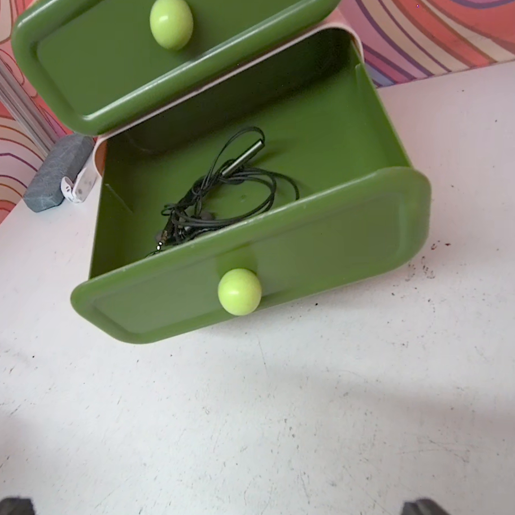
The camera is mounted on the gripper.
Determine whether the drawer knob at pixel (239, 286) is narrower than 0.012m.
=> No
How far do you reckon the grey block at pixel (70, 154) is from the drawer knob at pixel (239, 286)? Answer in a sentence.
=> Measured in 3D, the distance from the grey block at pixel (70, 154) to the drawer knob at pixel (239, 286) is 0.589m.
